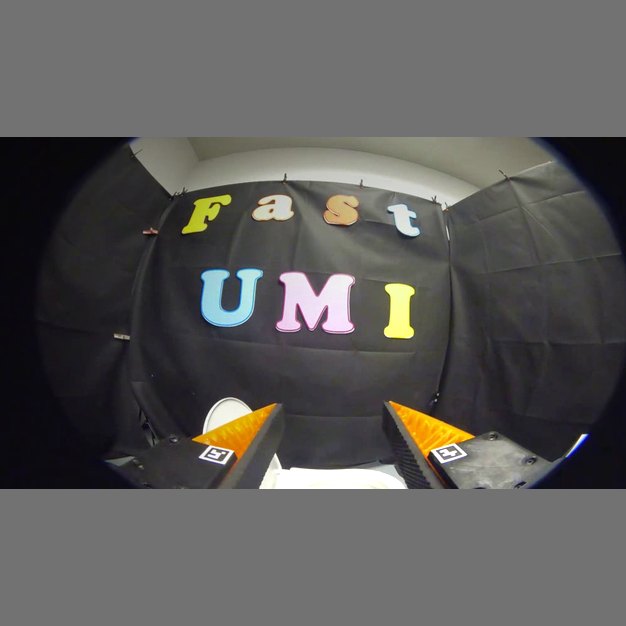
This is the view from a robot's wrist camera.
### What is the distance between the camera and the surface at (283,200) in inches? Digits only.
40.8

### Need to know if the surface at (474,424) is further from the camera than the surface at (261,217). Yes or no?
No.

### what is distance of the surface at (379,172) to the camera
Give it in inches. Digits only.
42.7

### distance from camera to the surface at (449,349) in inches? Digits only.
35.1

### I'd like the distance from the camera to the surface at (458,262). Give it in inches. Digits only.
35.8

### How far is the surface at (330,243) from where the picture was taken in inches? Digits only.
39.2

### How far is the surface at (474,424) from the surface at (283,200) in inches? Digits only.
69.9

